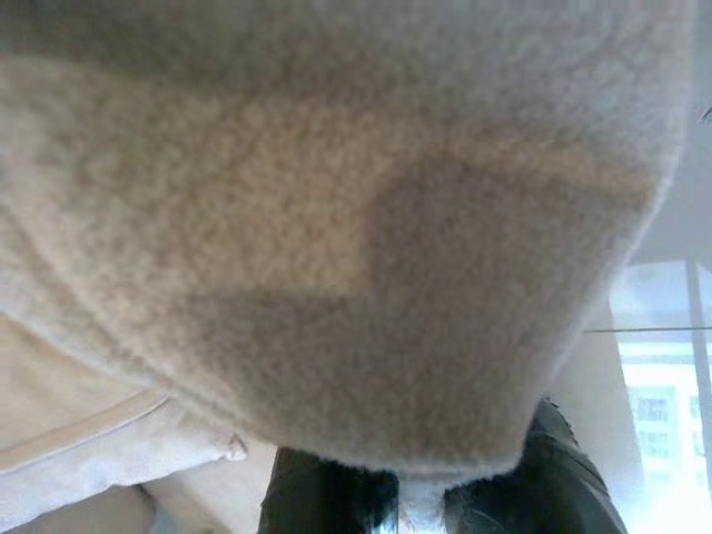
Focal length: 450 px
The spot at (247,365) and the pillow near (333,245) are 0.7 inches apart.
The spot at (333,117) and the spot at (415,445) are 1.6 inches apart.
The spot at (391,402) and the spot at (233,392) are 0.8 inches apart.
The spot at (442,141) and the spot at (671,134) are 1.2 inches apart.
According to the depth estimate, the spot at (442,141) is 2.1 inches from the camera.
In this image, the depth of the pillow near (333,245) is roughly 2.1 inches.
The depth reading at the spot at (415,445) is 2.2 inches.
